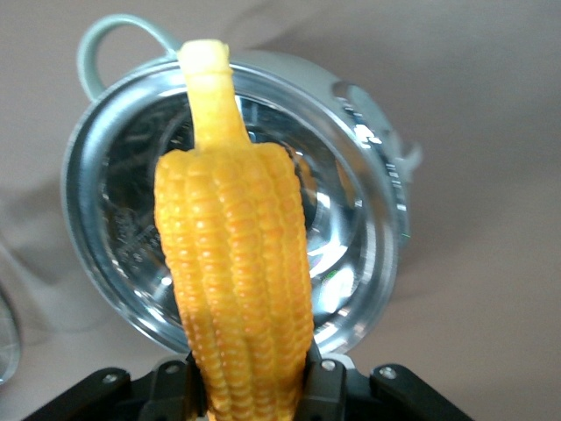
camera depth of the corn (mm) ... 104
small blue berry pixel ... Can't see any small blue berry.
